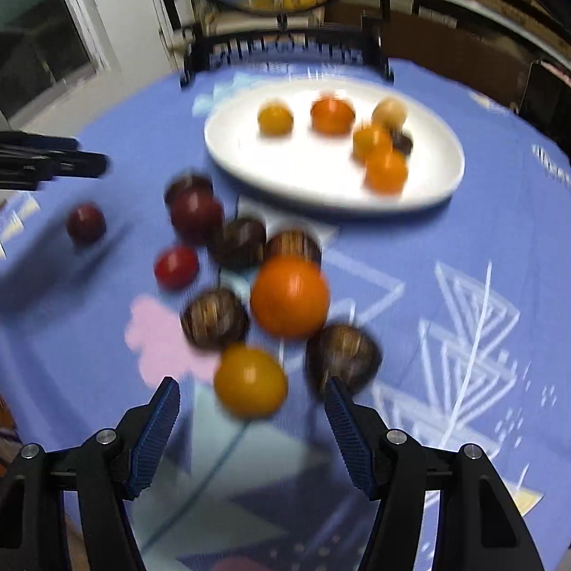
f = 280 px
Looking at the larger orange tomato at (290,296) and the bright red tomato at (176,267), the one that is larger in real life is the larger orange tomato.
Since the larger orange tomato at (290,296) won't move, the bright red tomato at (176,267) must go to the right in the image to meet it.
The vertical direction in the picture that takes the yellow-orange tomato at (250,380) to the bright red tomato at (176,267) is up.
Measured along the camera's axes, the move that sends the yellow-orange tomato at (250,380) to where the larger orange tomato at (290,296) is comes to 19 mm to the right, 40 mm up and 5 mm forward.
